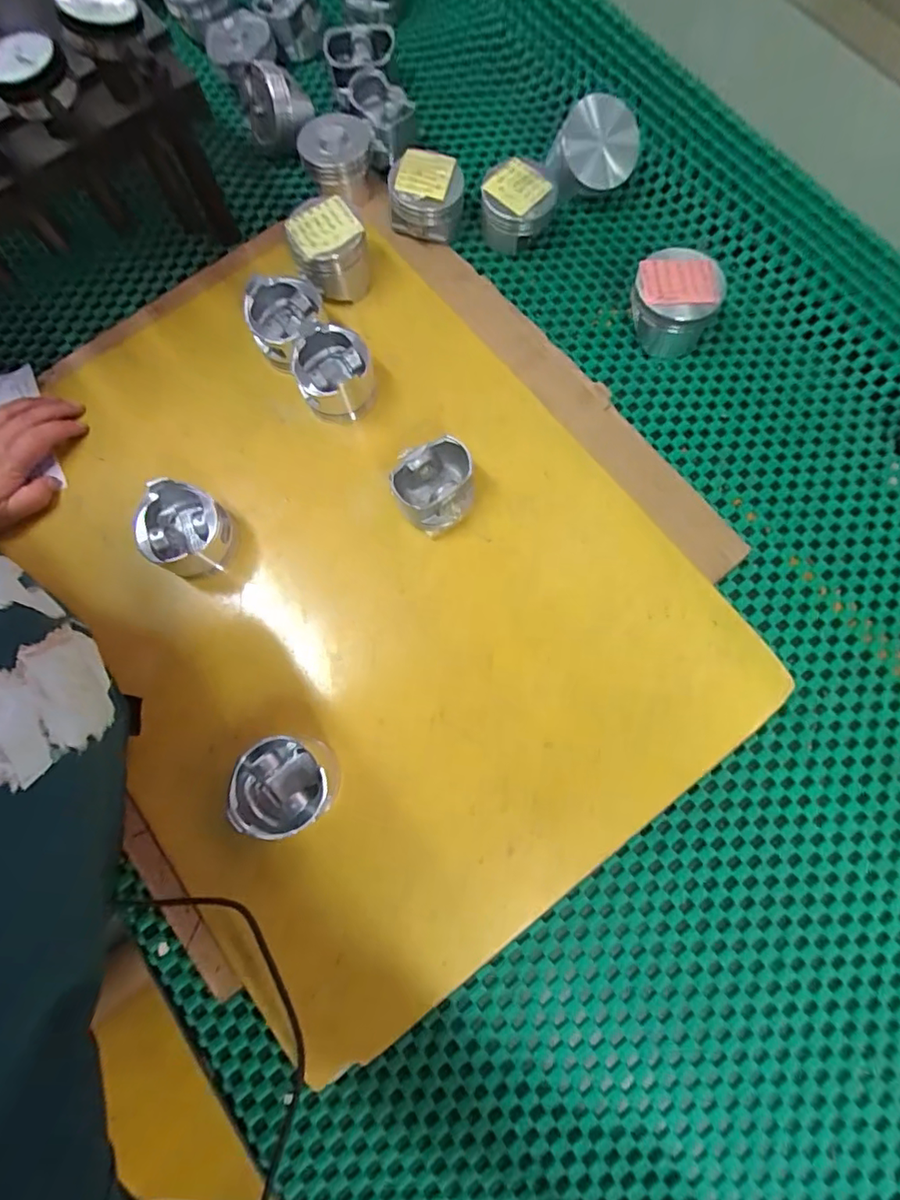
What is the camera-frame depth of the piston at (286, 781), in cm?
42.2
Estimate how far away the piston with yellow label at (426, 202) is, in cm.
55.8
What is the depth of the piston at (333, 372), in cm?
50.4
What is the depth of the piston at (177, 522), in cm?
47.4
